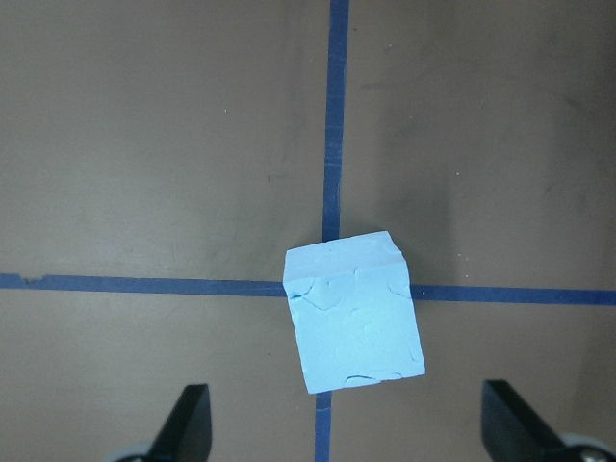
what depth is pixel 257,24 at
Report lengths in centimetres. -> Measured from the camera, pixel 257,24 is 23.6 centimetres away.
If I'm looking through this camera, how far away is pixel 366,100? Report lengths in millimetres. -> The distance between the lens and pixel 366,100 is 245 millimetres.
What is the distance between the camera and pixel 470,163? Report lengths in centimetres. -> The camera is separated from pixel 470,163 by 25.3 centimetres.
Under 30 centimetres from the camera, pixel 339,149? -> Yep.
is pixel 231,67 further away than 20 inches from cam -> Nope.
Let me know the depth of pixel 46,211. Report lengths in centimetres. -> The camera is separated from pixel 46,211 by 26.3 centimetres.
